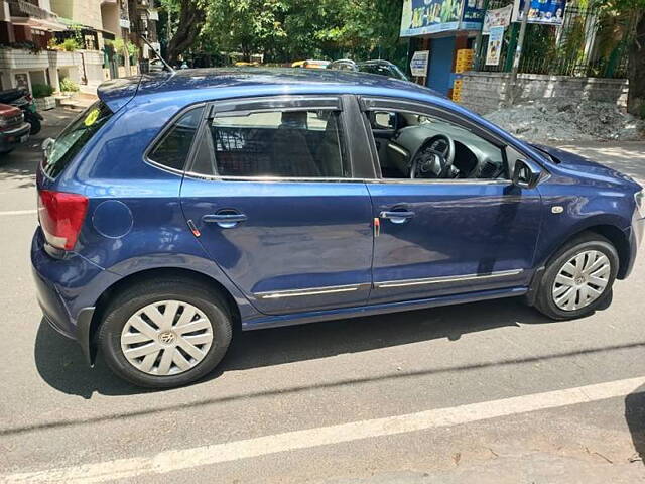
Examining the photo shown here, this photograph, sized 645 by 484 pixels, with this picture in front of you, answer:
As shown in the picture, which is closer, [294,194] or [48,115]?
[294,194]

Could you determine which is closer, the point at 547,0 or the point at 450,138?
the point at 450,138

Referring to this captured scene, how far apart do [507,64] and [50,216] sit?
12.5 meters

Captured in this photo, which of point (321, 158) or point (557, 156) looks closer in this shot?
point (321, 158)

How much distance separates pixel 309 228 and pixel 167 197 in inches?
30.7

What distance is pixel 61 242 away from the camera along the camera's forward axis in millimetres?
2598

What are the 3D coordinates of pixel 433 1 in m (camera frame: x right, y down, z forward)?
(3.35, -7.24, 15.29)

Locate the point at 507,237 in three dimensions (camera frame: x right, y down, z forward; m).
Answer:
(1.21, -0.03, 3.33)

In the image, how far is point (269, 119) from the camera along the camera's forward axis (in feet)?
9.53

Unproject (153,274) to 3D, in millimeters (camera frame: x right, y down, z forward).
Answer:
(-913, 177, 2746)

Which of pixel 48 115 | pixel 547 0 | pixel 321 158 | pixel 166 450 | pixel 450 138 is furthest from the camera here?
pixel 48 115

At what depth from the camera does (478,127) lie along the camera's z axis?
320cm

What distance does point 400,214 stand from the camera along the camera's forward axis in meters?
3.00

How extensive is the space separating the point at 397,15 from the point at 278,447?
1901 centimetres

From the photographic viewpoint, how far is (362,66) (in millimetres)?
10750

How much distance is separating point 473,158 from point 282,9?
855 inches

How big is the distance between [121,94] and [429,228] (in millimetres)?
1960

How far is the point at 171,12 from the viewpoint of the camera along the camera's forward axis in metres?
53.2

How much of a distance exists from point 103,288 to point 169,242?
1.38 ft

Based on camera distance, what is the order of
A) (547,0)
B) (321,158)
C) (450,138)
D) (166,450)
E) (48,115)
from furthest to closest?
(48,115) > (547,0) > (450,138) > (321,158) > (166,450)

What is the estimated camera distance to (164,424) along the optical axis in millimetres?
2668

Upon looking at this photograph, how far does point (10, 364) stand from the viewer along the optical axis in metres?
3.12

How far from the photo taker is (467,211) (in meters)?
3.18
